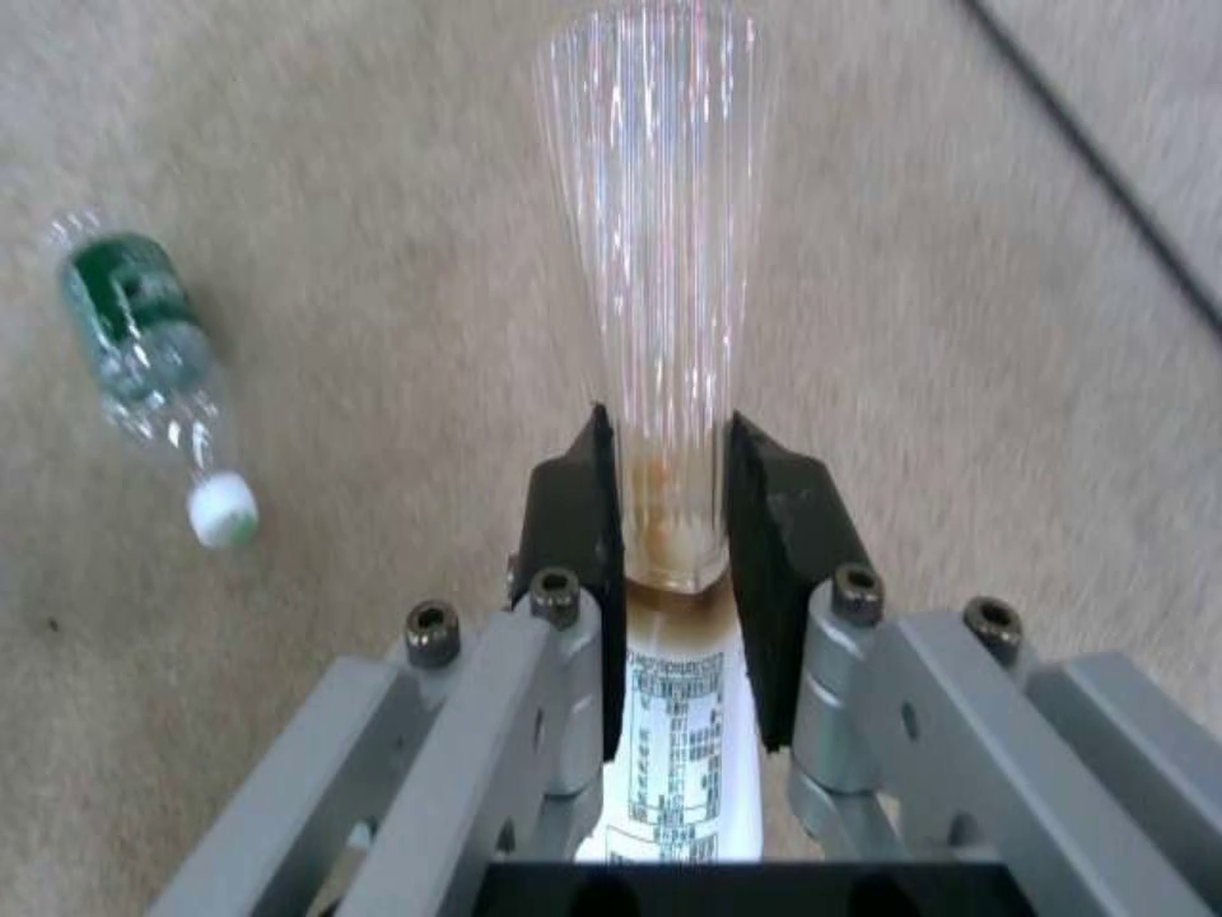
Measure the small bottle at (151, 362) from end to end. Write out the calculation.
Actual span ≈ 22.2 cm
Endpoints: (95, 214), (221, 545)
Span in pixels = √((221 - 95)² + (545 - 214)²) = 354 px
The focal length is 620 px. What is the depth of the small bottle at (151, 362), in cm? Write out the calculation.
Depth = focal length × actual span / span in pixels = 620 × 22.2 / 354 = 38.9 cm
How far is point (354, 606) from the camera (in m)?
0.357
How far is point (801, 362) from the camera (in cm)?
35.0
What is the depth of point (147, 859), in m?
0.346
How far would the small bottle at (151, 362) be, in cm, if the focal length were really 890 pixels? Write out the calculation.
Depth = focal length × actual span / span in pixels = 890 × 22.2 / 354 = 55.8 cm
